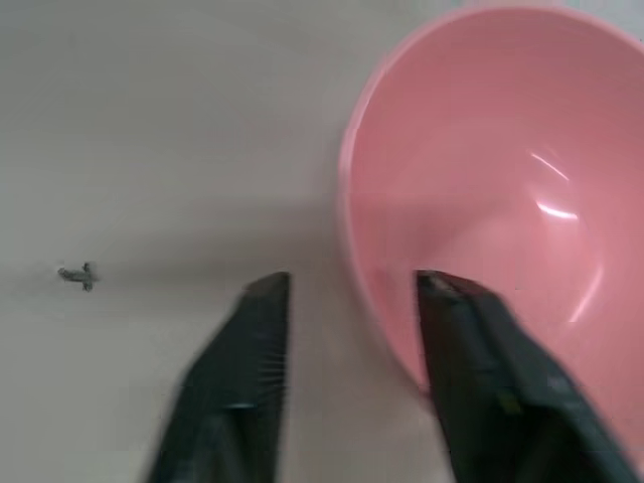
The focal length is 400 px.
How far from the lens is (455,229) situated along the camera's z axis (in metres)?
0.144

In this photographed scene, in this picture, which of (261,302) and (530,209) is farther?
(530,209)

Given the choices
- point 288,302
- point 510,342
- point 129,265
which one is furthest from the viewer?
point 129,265

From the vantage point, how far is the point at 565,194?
15.8cm

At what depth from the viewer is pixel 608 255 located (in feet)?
0.506

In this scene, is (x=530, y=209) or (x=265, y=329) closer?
(x=265, y=329)

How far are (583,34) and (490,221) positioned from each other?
0.069m

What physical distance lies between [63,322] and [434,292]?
10.3 centimetres

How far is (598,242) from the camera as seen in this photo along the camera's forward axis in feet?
0.509

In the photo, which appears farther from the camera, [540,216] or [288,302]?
[540,216]

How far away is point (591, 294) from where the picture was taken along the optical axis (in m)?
0.155

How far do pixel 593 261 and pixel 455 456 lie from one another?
12.1 cm

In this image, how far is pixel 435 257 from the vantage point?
5.37 inches

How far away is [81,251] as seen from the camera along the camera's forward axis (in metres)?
0.122

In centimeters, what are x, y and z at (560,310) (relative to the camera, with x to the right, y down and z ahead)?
(9.6, 2.7, 15.4)

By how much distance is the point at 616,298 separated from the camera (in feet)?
0.497

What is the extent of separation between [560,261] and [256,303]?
13.3 centimetres

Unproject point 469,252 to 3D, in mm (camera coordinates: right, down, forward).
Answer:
(56, 4, 145)

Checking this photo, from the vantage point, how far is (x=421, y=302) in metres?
0.094

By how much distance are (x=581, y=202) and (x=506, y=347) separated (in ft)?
0.409

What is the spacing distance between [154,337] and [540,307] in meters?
0.141

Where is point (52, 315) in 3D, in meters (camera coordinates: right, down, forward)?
(-0.076, 0.021, 0.113)

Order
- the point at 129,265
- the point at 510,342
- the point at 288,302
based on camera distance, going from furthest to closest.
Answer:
the point at 129,265, the point at 288,302, the point at 510,342
